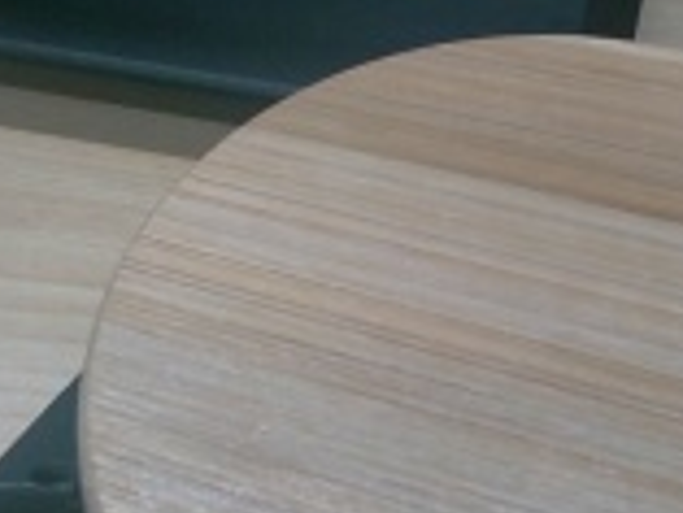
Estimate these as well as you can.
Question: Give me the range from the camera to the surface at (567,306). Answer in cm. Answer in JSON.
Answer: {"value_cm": 7.6}

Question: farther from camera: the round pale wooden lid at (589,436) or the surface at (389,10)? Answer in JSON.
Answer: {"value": "surface at (389,10)"}

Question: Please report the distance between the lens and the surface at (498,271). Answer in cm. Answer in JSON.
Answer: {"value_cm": 7.9}

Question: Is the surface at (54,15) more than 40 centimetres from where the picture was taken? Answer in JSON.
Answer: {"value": false}

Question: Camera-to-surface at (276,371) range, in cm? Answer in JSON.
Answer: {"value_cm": 7.4}

